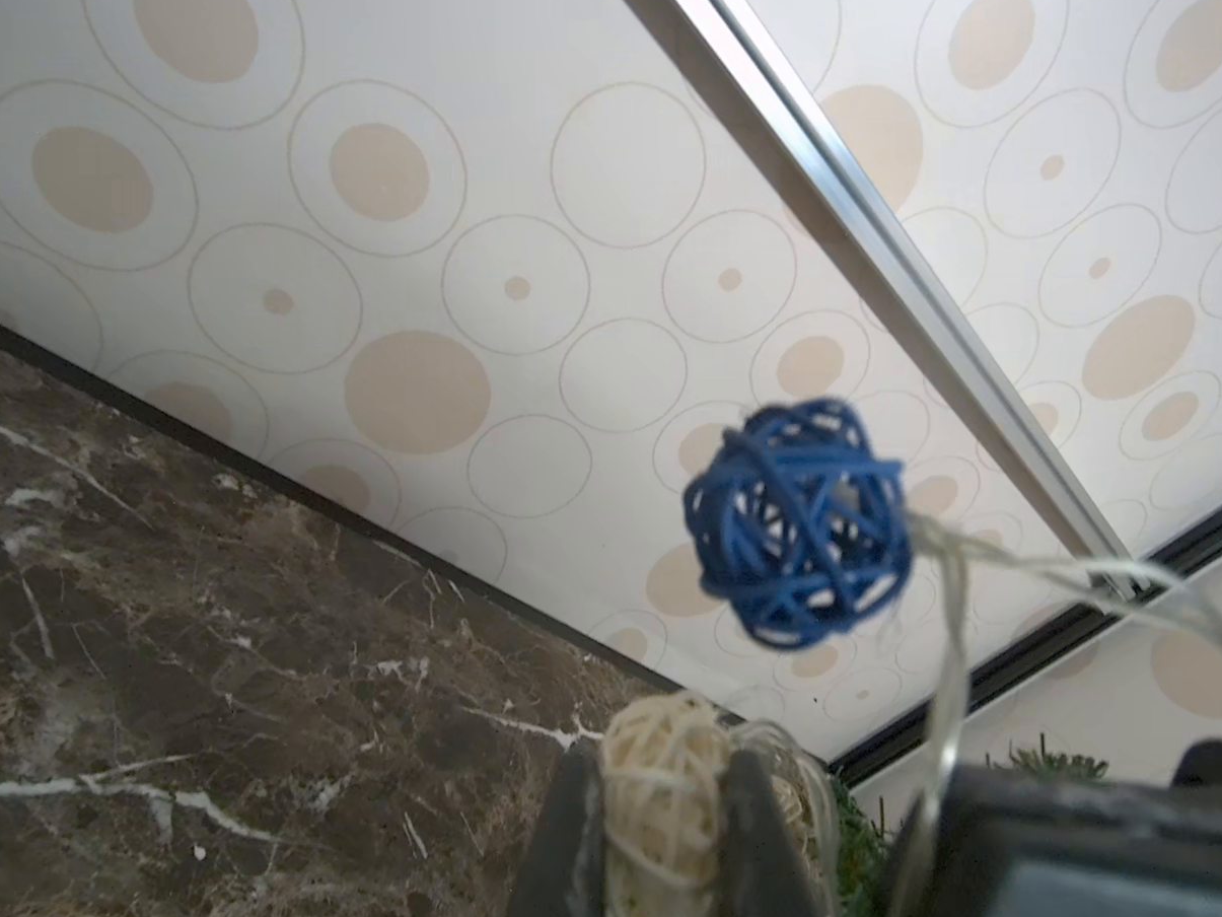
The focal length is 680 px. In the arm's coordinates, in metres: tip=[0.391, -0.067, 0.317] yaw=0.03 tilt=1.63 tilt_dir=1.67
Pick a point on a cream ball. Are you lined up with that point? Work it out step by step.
Cream ball: pixel (653, 854)
Where the gripper would land if lowered straight down: (656, 784)
Offset right in the picture ≈ -0.001 m
Offset up in the picture ≈ -0.011 m
Picture right, in the arm's axes = (cos(yaw), sin(yaw)) = (cos(0.03), sin(0.03)) = (1.000, 0.030)
Picture up, in the arm's axes = (-sin(yaw), cos(yaw)) = (-0.030, 1.000)
Move = offset right × picture right + offset up × picture up = -0.001 × (1.000, 0.030) + (-0.011) × (-0.030, 1.000) = (-0.001, -0.011) m
New position = tip + move = (0.391, -0.067) + (-0.001, -0.011) = (0.390, -0.078) m
Distance to move = √((-0.001)² + (-0.011)²) = 0.011 m
Lined up (within 0.02 m)? 0.011 < 0.02, so yes
